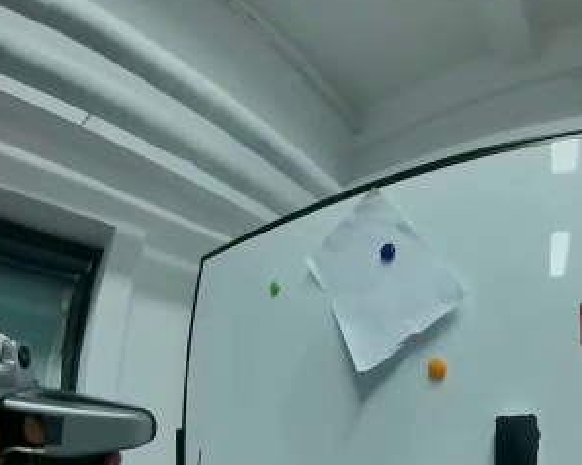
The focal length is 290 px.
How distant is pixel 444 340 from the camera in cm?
37.0

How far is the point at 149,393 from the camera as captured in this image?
95.8cm

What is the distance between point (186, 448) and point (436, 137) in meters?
1.944

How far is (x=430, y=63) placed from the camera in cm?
191.5

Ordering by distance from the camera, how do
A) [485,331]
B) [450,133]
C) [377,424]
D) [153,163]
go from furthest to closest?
[450,133] > [153,163] > [377,424] > [485,331]

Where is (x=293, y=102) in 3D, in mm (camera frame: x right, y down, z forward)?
(-8, -801, 1919)

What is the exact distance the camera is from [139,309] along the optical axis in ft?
3.490

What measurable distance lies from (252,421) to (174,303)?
0.673 metres

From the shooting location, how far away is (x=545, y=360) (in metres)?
0.254

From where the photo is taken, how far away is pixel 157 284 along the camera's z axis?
1.139m

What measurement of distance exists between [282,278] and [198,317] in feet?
1.343

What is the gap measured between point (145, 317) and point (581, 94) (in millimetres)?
2297

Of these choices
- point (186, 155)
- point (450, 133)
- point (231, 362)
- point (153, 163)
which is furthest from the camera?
point (450, 133)

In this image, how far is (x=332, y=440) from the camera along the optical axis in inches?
16.85

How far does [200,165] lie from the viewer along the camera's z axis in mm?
1103

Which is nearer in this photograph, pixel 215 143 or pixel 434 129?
pixel 215 143

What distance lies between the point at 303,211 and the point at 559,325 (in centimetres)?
60.1

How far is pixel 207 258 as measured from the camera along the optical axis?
105.7 centimetres

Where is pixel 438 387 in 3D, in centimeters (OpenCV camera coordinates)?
(20.5, 21.6, 34.2)

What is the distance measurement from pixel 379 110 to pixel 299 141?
778 mm

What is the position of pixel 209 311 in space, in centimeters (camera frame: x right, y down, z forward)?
(-25.4, 22.8, 91.1)

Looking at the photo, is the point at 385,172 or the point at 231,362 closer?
the point at 231,362

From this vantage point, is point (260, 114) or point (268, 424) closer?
point (268, 424)
